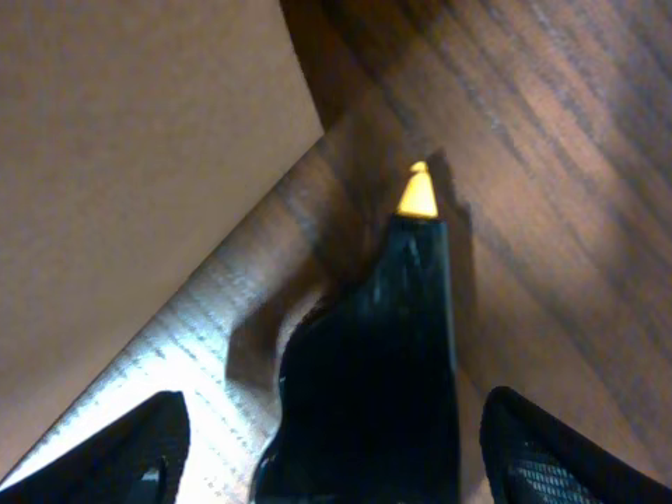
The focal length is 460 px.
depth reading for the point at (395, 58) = 10 cm
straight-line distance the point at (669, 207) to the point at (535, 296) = 4 cm
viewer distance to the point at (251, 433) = 11 cm
